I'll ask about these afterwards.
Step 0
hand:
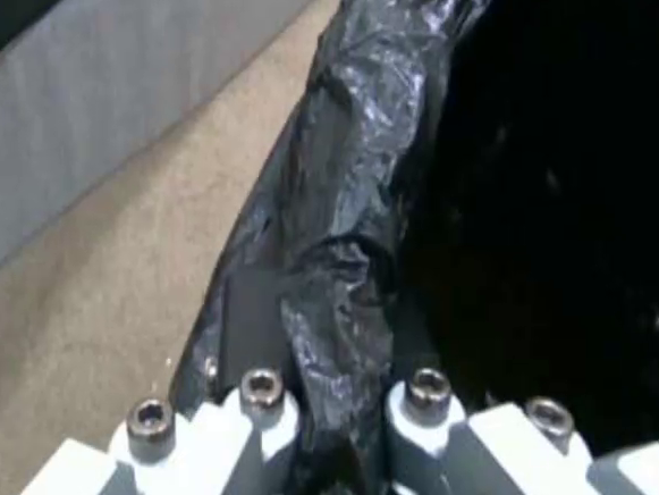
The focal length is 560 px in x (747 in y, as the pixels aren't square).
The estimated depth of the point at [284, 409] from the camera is 0.099 m.
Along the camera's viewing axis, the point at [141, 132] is 0.587 m out.
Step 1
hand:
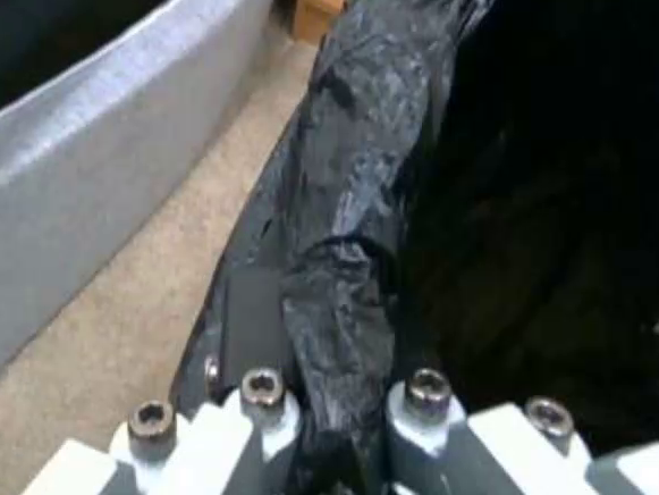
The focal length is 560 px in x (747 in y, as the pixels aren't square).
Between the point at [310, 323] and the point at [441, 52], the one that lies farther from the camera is the point at [441, 52].
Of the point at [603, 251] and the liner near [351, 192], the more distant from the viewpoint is the point at [603, 251].
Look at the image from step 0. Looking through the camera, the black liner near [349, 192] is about 0.122 m away.
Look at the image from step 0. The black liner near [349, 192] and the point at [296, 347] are 0.030 m apart.
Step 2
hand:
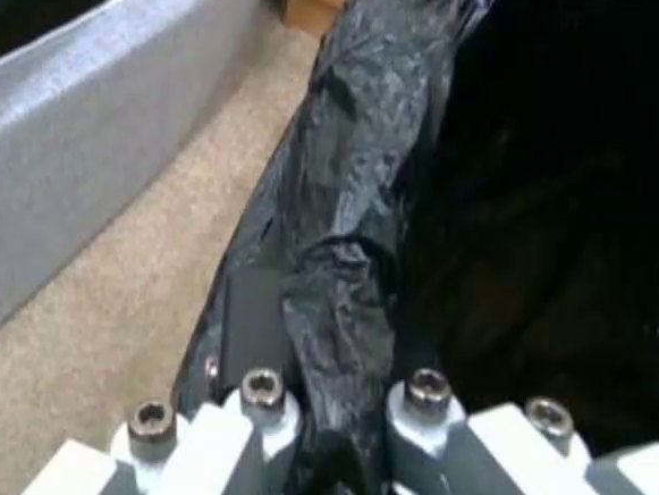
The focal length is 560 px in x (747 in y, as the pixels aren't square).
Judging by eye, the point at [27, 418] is 0.442 m from the camera.
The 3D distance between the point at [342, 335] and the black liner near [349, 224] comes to 0.020 m.
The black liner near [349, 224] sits 0.116 m from the camera.
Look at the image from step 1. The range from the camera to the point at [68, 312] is 0.540 m.
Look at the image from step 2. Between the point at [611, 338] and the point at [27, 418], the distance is 0.430 m.
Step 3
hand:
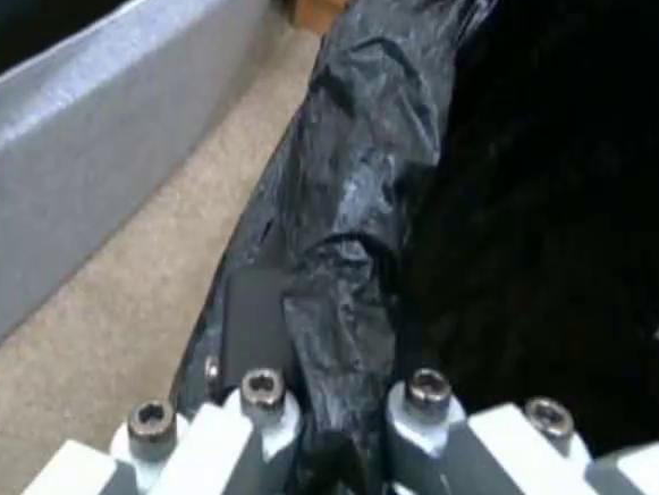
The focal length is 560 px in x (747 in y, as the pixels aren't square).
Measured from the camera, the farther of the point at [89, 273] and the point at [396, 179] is the point at [89, 273].
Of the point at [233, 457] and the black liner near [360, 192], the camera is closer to the point at [233, 457].
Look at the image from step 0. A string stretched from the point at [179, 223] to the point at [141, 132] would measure 0.089 m.
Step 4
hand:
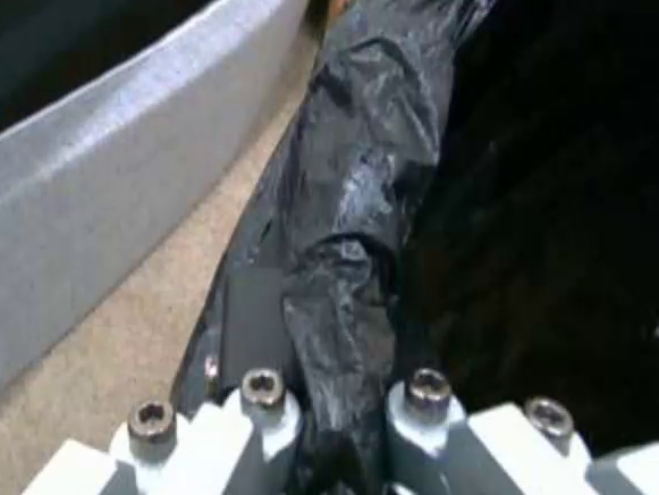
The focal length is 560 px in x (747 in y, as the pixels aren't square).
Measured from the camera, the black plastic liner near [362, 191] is 0.119 m away.
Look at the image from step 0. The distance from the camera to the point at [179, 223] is 0.575 m.
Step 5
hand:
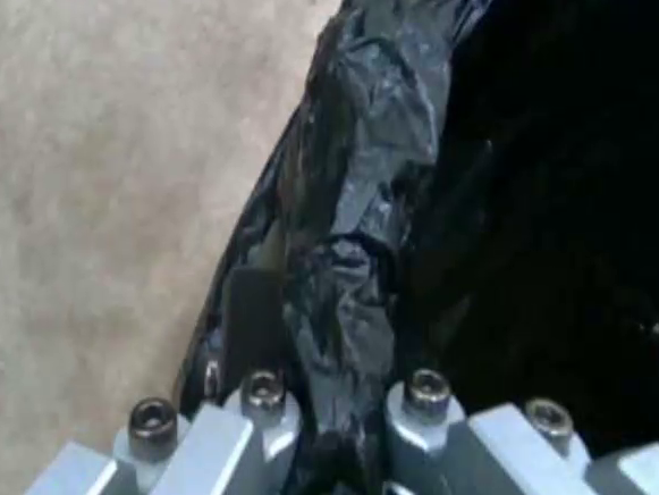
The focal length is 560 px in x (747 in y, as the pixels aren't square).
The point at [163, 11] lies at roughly 0.403 m from the camera.
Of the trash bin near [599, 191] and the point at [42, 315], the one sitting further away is the point at [42, 315].
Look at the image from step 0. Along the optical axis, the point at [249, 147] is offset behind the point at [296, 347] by 0.545 m.
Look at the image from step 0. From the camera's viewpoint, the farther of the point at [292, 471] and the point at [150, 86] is the point at [150, 86].
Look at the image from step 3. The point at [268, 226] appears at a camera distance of 0.127 m.
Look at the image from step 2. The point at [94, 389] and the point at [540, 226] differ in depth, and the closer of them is the point at [540, 226].
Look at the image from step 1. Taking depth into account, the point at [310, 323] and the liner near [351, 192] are 0.025 m apart.
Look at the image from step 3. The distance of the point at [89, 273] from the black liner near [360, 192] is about 0.499 m.
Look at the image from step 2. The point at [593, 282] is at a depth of 0.234 m.
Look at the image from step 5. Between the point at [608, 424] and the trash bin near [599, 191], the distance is 0.075 m.
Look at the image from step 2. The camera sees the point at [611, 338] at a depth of 0.238 m.
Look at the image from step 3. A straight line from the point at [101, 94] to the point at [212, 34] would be 0.176 m long.
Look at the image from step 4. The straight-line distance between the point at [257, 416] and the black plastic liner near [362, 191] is 0.044 m.
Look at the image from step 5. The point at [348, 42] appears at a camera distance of 0.133 m.
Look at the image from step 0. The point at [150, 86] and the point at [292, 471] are 0.523 m apart.
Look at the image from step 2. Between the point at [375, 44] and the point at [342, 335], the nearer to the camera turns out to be the point at [342, 335].
